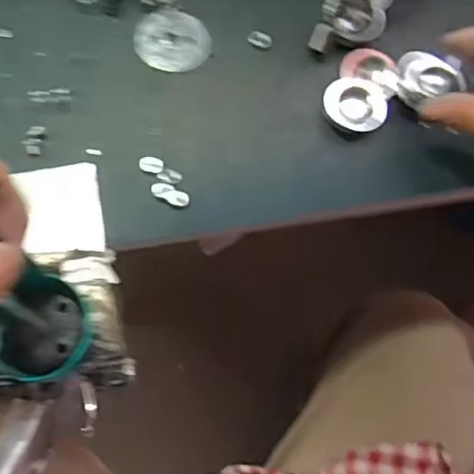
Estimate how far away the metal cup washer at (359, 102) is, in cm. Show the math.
Edge pixels: (322, 106), (388, 106)
Real size ≈ 4.4 cm
Size in pixels = 388 - 322 = 66 px
Focal length ≈ 590 px
Depth = focal length · real size / size in pixels = 590 · 4.4 / 66 = 39.3 cm
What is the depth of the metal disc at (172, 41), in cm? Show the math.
Edge pixels: (133, 40), (211, 40)
Real size ≈ 5.4 cm
Size in pixels = 211 - 133 = 78 px
Depth = focal length · real size / size in pixels = 590 · 5.4 / 78 = 40.8 cm
